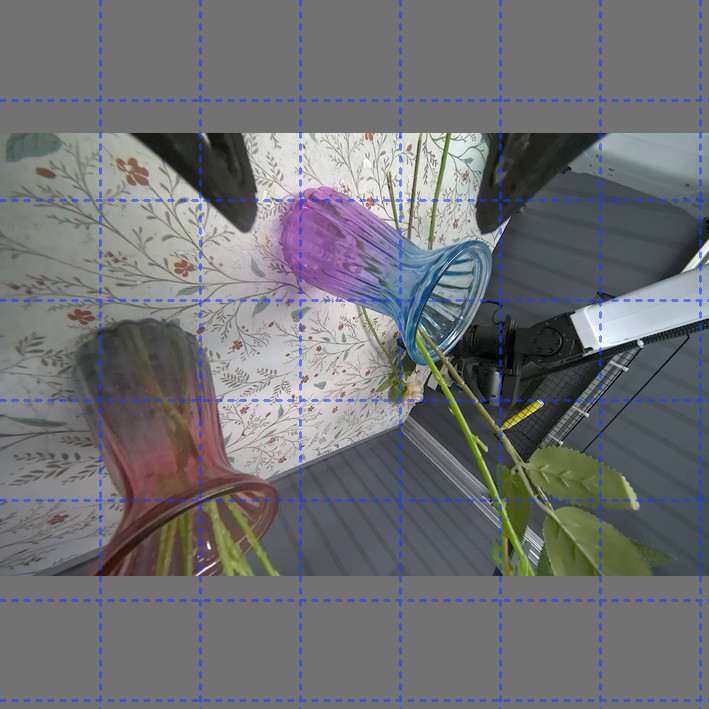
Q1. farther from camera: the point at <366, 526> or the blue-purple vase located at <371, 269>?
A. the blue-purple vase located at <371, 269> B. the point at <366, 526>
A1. B.

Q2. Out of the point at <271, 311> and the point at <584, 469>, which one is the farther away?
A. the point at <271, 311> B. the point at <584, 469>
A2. A.

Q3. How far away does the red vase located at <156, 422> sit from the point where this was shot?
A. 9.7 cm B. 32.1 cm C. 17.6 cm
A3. C.

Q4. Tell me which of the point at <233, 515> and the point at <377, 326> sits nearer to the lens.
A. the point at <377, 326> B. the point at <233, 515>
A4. B.

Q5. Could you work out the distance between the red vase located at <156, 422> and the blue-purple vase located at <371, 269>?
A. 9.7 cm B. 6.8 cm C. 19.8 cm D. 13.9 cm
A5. C.

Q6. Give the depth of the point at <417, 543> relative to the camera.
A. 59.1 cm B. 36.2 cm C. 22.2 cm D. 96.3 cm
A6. A.

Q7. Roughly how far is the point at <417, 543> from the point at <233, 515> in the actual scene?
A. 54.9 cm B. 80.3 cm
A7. A.

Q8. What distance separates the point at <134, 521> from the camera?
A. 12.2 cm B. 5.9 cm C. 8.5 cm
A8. A.

